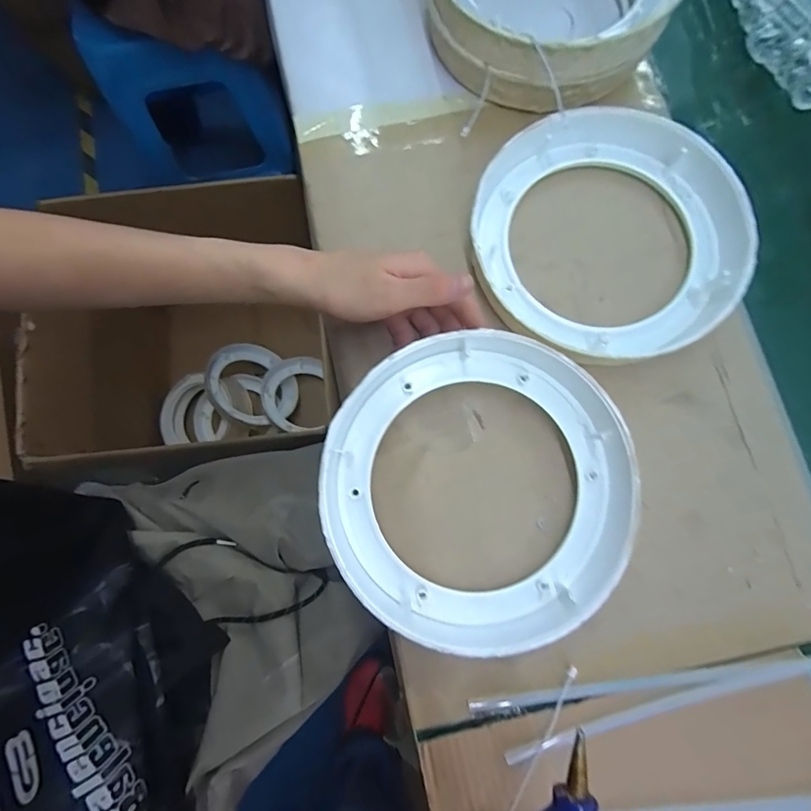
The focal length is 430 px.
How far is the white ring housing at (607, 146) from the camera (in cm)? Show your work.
Edges: (470, 238), (759, 238)
True span ≈ 23.6 cm
Span in the image = 759 - 470 = 289 px
Distance from the camera = focal length × true span / span in the image = 430 × 23.6 / 289 = 35.1 cm
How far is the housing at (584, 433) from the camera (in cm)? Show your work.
Edges: (480, 328), (478, 658)
True span ≈ 23.4 cm
Span in the image = √((480 - 478)² + (658 - 328)²) = 330 px
Distance from the camera = focal length × true span / span in the image = 430 × 23.4 / 330 = 30.5 cm
